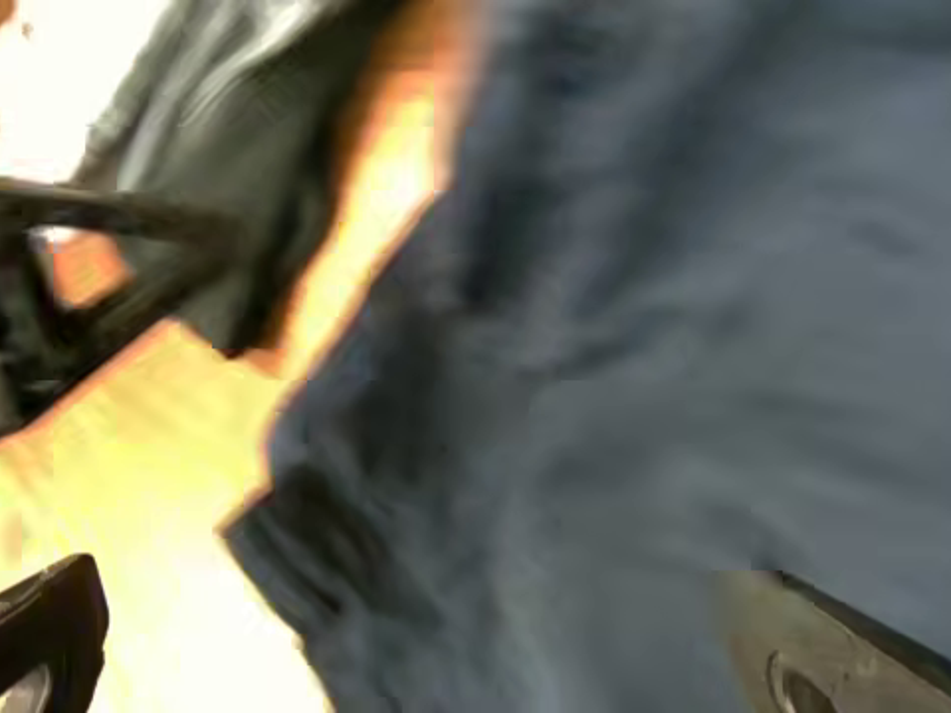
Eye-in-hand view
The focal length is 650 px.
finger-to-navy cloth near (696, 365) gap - 0.140 m
